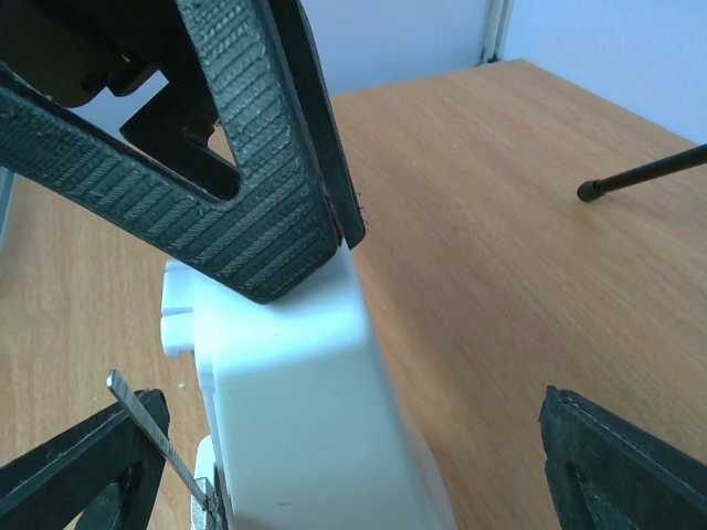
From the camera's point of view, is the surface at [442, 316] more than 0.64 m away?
No

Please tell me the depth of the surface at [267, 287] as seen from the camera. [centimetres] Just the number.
6.5

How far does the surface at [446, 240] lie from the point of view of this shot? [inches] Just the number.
14.7

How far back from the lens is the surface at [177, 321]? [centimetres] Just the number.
7.0

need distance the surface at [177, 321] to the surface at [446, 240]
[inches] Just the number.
12.7

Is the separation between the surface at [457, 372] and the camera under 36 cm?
Yes

